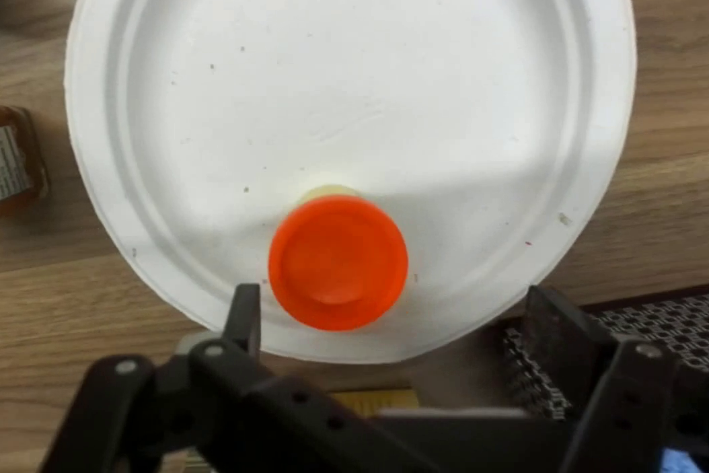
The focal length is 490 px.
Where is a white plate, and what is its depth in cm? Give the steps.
Pixel: (431, 97)
Endpoints: (83, 175), (611, 175)
Size in the image = 611 − 83 = 528 px
True size ≈ 21.3 cm
Distance = focal length × true size ÷ size in the image = 490 × 21.3 ÷ 528 = 19.8 cm
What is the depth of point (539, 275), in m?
0.213
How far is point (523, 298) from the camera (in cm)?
23.9
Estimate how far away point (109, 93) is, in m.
0.193
